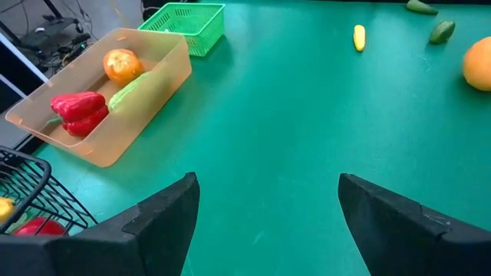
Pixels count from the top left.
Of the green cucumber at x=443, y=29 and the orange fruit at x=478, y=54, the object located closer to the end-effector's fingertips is the orange fruit.
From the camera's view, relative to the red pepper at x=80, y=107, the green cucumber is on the right.
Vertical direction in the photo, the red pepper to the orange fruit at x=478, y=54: up.
